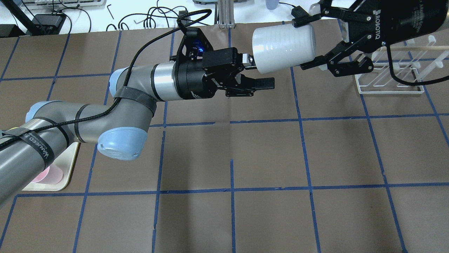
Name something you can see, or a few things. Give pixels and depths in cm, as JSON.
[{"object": "black allen key", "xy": [107, 6], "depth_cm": 129.0}, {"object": "blue cup on desk", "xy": [271, 5], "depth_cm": 119.0}, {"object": "aluminium frame post", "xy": [226, 9], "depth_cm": 97.9}]
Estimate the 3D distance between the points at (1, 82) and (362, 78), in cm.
145.2
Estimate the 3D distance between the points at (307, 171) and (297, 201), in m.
0.103
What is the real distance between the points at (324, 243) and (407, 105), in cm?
57.1
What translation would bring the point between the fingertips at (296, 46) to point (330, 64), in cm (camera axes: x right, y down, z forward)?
5.3, 2.8, 0.0
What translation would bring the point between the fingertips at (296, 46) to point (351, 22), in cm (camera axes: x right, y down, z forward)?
6.7, -2.4, -3.2
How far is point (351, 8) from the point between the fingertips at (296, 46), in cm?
8.5
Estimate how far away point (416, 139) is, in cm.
82.6
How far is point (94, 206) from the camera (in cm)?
79.0
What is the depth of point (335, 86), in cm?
91.7
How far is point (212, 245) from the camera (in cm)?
72.0
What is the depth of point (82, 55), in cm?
105.1
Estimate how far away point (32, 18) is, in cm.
120.6
